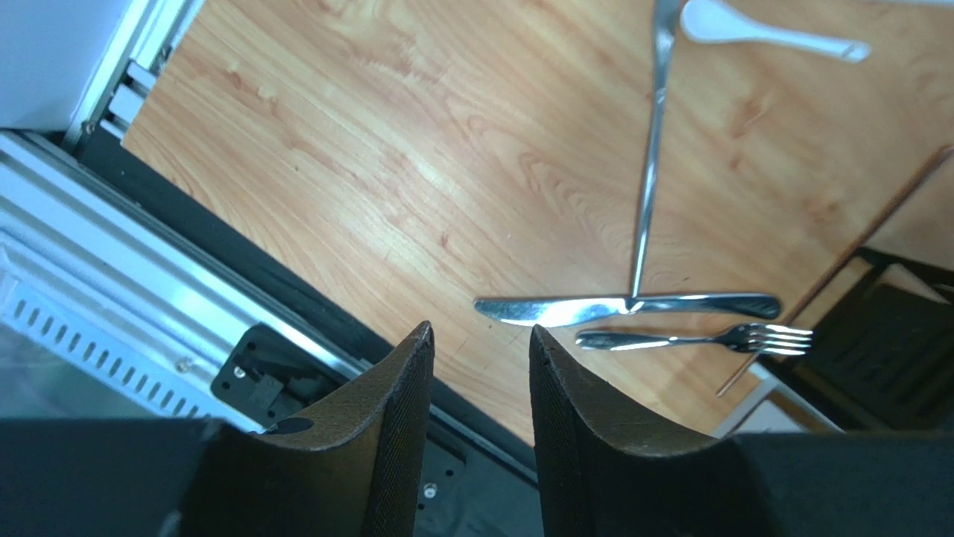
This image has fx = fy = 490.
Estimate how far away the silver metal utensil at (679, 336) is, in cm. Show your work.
True size ≈ 17.2 cm
Opposite edges: (578, 333), (811, 340)
Size in pixels = √((811 − 578)² + (340 − 333)²) = 233 px
Distance from the camera = focal length × true size ÷ size in pixels = 490 × 17.2 ÷ 233 = 36.2 cm
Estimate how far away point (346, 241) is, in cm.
34.9
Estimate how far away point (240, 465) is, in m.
0.036
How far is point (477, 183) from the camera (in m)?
0.337
